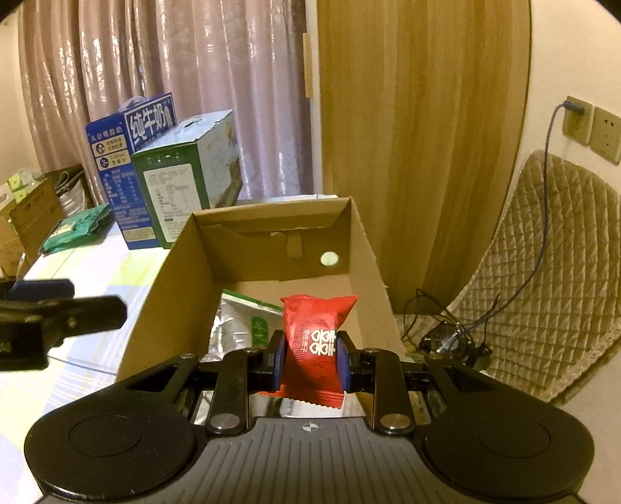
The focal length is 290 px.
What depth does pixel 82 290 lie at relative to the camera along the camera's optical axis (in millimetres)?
443

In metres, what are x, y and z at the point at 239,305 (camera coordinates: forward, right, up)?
(0.317, -0.078, -0.041)

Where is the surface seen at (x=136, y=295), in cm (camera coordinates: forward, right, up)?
(43.2, -29.4, -4.5)

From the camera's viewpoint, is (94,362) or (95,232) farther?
(95,232)

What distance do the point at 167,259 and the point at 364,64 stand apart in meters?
0.501

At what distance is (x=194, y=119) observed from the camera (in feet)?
1.803

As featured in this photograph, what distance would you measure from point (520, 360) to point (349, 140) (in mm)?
604

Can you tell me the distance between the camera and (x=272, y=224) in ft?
1.223

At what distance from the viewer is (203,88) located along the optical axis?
1.163 m

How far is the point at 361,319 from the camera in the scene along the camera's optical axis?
1.123ft

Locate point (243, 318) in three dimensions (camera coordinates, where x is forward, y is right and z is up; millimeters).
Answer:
(302, -70, -53)

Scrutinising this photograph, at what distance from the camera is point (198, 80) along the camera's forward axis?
3.739 feet

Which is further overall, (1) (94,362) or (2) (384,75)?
(2) (384,75)

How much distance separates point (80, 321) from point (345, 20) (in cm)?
60.5

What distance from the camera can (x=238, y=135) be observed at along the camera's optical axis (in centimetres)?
129.7

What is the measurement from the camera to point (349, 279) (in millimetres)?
429

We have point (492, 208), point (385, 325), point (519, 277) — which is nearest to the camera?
point (385, 325)

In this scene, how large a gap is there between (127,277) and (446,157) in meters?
0.723

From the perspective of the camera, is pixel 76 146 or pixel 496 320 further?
pixel 76 146

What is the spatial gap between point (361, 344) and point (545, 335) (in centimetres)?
40.9

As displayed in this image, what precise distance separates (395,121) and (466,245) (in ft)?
1.386

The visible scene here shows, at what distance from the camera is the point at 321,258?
1.378 ft

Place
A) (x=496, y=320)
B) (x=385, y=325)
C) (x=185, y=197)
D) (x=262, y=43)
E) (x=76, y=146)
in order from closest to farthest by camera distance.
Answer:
(x=385, y=325), (x=185, y=197), (x=496, y=320), (x=262, y=43), (x=76, y=146)
